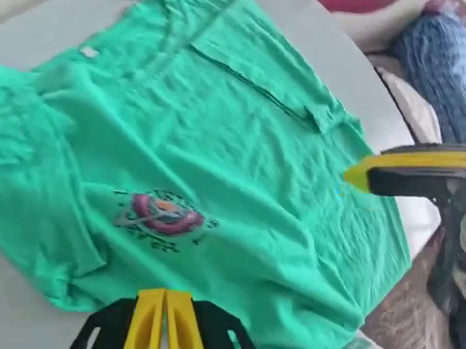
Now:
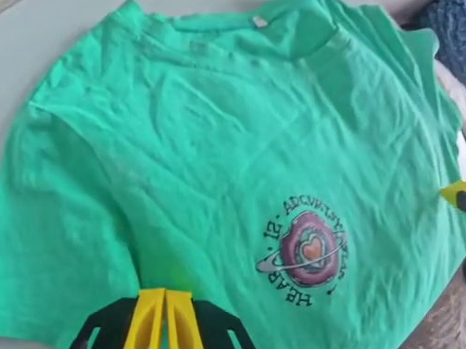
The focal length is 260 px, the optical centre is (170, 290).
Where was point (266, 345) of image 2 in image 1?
out of view
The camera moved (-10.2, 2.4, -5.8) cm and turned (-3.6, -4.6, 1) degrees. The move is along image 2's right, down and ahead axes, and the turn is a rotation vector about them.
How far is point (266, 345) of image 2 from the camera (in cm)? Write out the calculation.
In image 1: out of view, so can't triangulate
Depth by eye ≈ 22.5 cm
